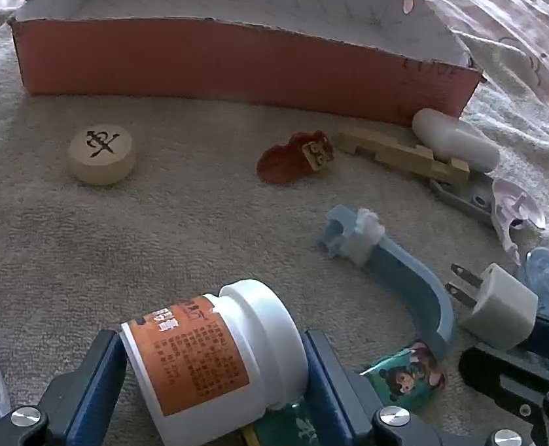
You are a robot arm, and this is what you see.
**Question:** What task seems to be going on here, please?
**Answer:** The gripper seems to be picking up or moving a white bottle among scattered small items.

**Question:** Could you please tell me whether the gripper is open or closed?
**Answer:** Partly open

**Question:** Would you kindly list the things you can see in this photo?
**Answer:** There is a white bottle with an orange label, a round beige game piece, a small red item, a blue curved plastic piece, a wooden clothespin-like piece, a white plug, a green patterned item and a reddish box on grey cloth.

**Question:** Measure the straight-line distance from the red toy @ [294, 165] to the open red box @ [246, 57]. Measure in centimeters. Tell me briefly.
**Answer:** Looks like 6.1 cm.

**Question:** Need depth of the orange label @ [219, 372] from the camera. Measure in centimeters. Tell me briefly.
**Answer:** Depth: 9.2 cm.

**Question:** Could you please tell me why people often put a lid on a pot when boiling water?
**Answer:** A lid keeps the heat in, so the water boils faster.

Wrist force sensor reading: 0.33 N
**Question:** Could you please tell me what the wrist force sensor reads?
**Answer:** 0.33 N

**Question:** Could you check if point [209, 231] is closer to the camera than 8 cm?
**Answer:** No.

